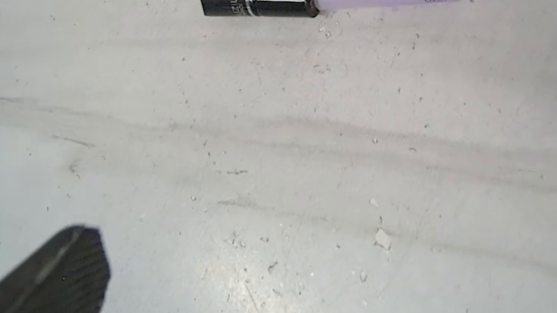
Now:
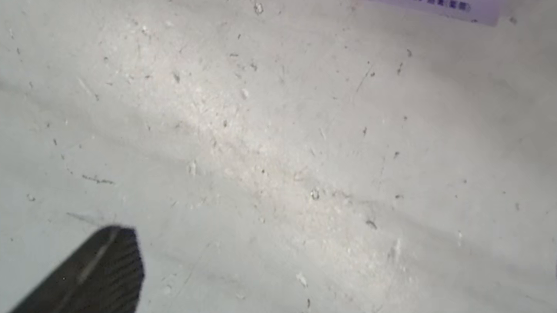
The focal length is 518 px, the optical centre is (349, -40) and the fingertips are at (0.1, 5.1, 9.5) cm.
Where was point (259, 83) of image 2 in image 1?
[333, 79]
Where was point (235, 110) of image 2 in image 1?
[320, 100]
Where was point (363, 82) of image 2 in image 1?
[393, 60]
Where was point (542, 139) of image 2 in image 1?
[504, 64]
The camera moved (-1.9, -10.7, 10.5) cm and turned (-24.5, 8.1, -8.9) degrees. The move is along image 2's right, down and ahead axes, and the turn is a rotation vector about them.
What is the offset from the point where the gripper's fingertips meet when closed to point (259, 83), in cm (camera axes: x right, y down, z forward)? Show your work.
Match in image 1: (333, 79)
Lens distortion: small
Without the rotation = (333, 79) rotated by (24.5, -8.1, 8.9) degrees = (257, -155)
Parallax in y = -155 - 83 = -238 px
Pixels from centre = -155 - (-40) = -115 px
Depth = (focal length * move down - pixels from centre * move ahead) / parallax = (518 * (-10.7) - (-115) * 10.5) / (-238) = (-5542.6 - (-1207.5)) / (-238) = -4335.1 / (-238) = 18.2 cm
Right of the camera ≈ -3.2 cm
Down from the camera ≈ 4.0 cm
Offset = (right, down, depth) - fingertips = (-3.2, 4.0, 18.2) - (0.1, 5.1, 9.5) = (-3.3, -1.1, 8.7) cm
Would closing now pinch that exact spot? no
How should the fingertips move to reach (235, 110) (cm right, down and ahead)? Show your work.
Match in image 1: (320, 100)
Lens distortion: small
Without the rotation = (320, 100) rotated by (24.5, -8.1, 8.9) degrees = (242, -137)
Parallax in y = -137 - 110 = -247 px
Pixels from centre = -137 - (-40) = -97 px
Depth = (focal length * move down - pixels from centre * move ahead) / parallax = (518 * (-10.7) - (-97) * 10.5) / (-247) = (-5542.6 - (-1018.5)) / (-247) = -4524.1 / (-247) = 18.3 cm
Right of the camera ≈ -4.0 cm
Down from the camera ≈ 5.0 cm
Offset = (right, down, depth) - fingertips = (-4.0, 5.0, 18.3) - (0.1, 5.1, 9.5) = (-4.1, -0.1, 8.8) cm
Would closing now pinch that exact spot? no
